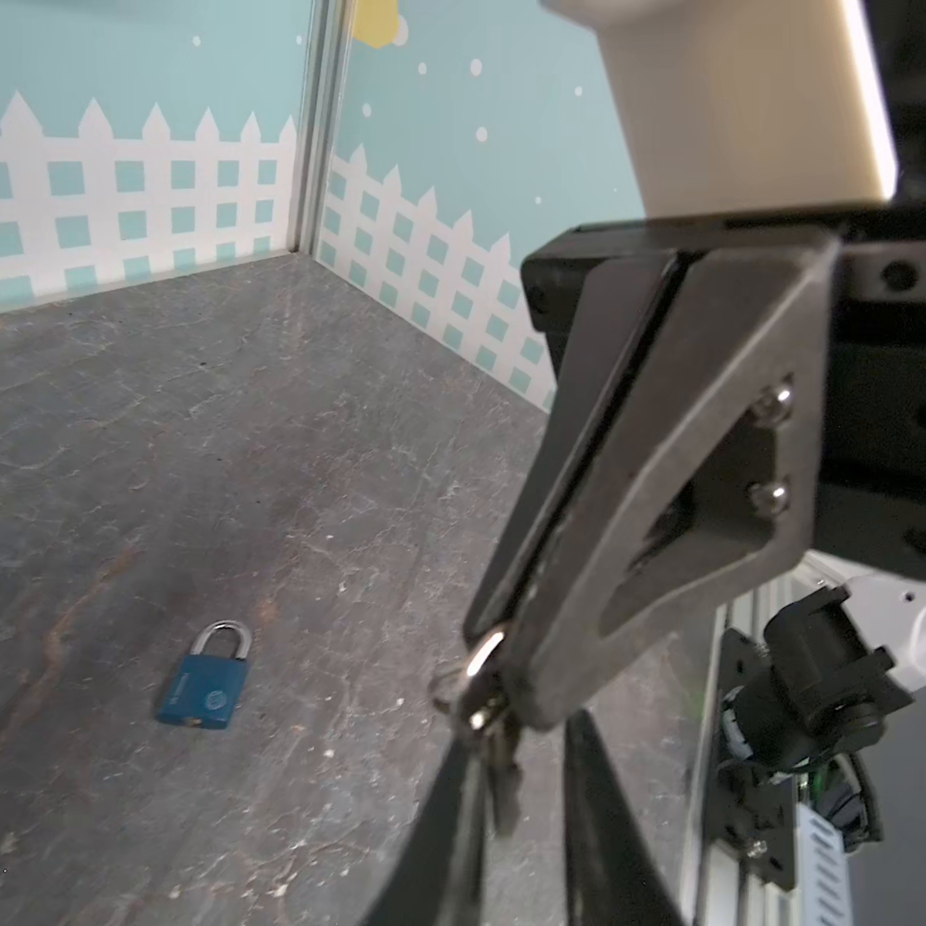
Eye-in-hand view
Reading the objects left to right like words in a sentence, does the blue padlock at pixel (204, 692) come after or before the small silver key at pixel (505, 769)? Before.
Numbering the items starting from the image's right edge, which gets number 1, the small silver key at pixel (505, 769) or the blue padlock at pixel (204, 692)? The small silver key.
